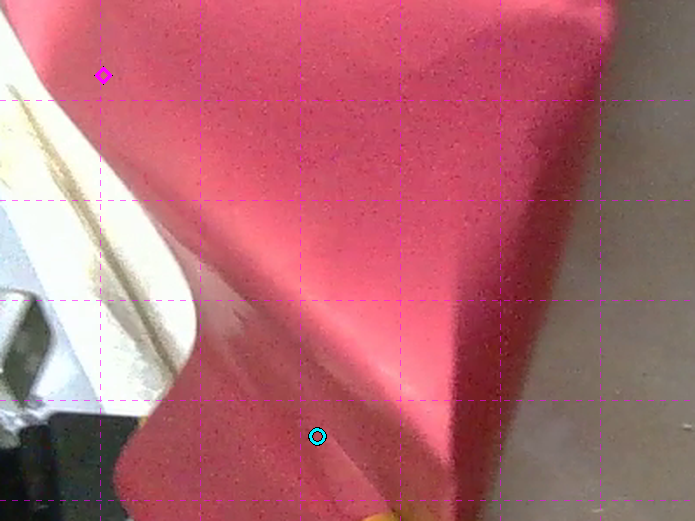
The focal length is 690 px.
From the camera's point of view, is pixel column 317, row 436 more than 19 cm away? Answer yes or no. No.
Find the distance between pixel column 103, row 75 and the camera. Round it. About 16 cm.
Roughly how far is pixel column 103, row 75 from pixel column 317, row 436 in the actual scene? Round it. About 9 cm.
